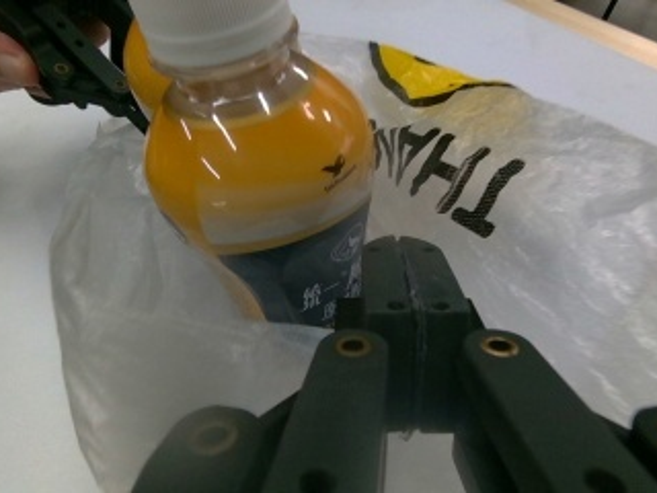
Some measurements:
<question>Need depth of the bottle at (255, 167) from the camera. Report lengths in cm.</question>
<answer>Its depth is about 9.9 cm.</answer>
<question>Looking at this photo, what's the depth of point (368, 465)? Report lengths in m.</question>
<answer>Approximately 0.049 m.</answer>
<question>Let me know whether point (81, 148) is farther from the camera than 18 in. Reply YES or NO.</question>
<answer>NO</answer>
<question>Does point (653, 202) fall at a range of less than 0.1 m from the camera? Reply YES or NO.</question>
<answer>NO</answer>
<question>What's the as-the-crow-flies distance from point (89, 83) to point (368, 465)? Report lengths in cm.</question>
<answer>My estimate is 21.1 cm.</answer>
